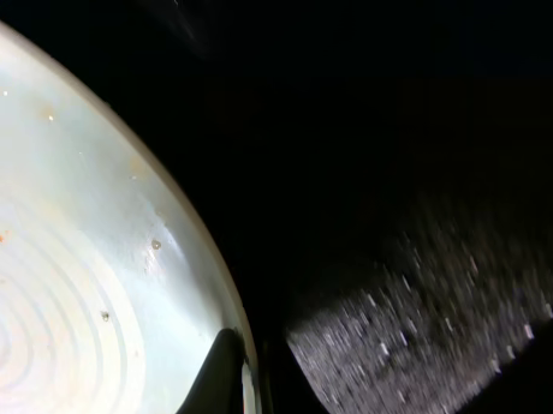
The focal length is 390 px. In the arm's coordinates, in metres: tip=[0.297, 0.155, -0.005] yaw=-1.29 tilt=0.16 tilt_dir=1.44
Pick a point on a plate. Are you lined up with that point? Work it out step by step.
Plate: pixel (4, 264)
Spot straight below the gripper: (243, 334)
Error right in the picture ≈ -0.068 m
Error up in the picture ≈ 0.014 m
Picture right, in the arm's axes = (cos(yaw), sin(yaw)) = (cos(-1.29), sin(-1.29)) = (0.277, -0.961)
Picture up, in the arm's axes = (-sin(yaw), cos(yaw)) = (0.961, 0.277)
Move = error right × picture right + error up × picture up = -0.068 × (0.277, -0.961) + 0.014 × (0.961, 0.277) = (-0.005, 0.069) m
Target = tip + move = (0.297, 0.155) + (-0.005, 0.069) = (0.292, 0.224) m
Length of the move = √((-0.005)² + 0.069²) = 0.069 m
Lined up (within 0.02 m)? 0.069 ≥ 0.02, so no
